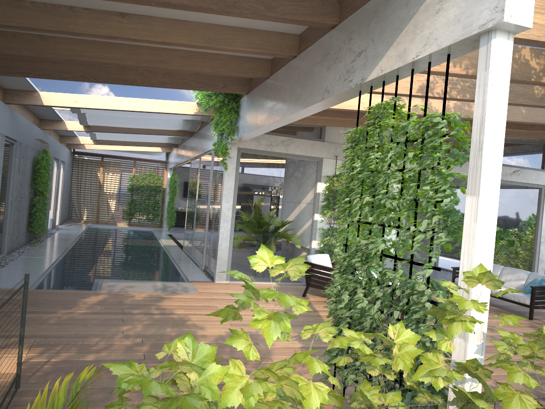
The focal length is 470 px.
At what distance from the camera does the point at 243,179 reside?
9289mm

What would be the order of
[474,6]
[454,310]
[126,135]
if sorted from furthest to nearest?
1. [126,135]
2. [474,6]
3. [454,310]

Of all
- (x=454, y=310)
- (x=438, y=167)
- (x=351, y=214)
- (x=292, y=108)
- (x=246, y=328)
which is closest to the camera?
(x=454, y=310)

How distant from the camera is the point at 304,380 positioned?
5.87ft

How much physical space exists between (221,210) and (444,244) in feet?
21.3

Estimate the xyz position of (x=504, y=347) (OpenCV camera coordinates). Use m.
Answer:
(1.03, 0.63, 2.10)

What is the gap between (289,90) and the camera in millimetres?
5776

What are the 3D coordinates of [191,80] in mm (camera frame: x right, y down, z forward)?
(-1290, -1980, 7553)

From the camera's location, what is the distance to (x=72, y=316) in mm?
5908

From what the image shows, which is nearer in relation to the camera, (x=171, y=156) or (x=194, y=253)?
(x=194, y=253)

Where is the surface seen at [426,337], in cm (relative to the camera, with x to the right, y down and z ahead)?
(98, 84, 299)

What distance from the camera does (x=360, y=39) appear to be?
405cm

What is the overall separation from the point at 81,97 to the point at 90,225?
38.6ft

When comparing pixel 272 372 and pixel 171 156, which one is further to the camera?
pixel 171 156

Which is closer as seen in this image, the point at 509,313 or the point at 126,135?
the point at 509,313

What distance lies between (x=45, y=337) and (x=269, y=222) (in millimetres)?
5144

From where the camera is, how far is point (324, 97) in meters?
4.70

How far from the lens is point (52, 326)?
5422mm

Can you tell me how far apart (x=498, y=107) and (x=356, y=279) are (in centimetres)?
186

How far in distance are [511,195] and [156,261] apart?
8797mm

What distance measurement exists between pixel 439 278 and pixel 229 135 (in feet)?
19.3

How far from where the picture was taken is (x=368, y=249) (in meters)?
3.66

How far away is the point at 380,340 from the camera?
3375 mm
